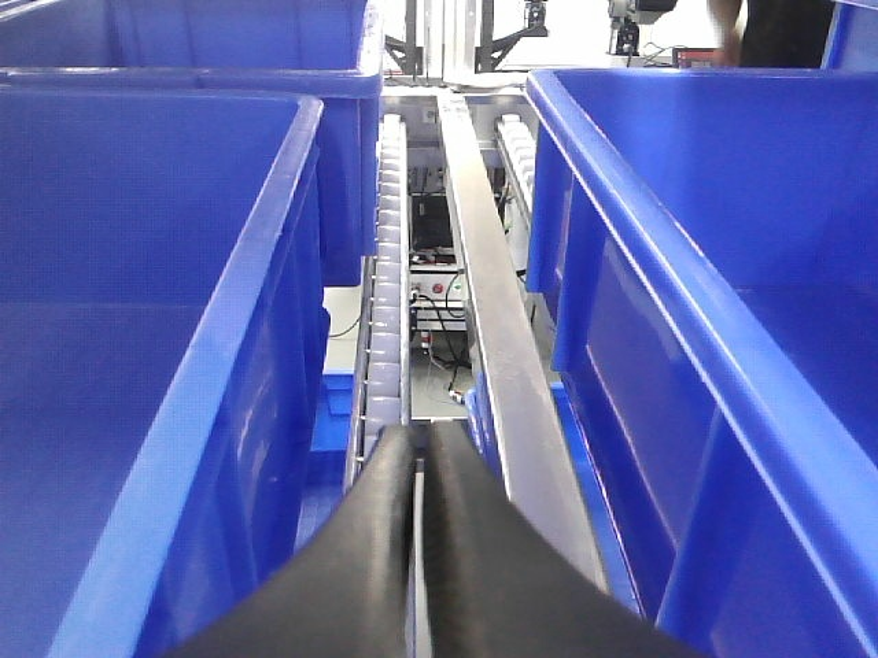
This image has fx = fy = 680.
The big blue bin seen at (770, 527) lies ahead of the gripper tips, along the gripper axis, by 2 in.
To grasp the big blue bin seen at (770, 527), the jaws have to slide right.
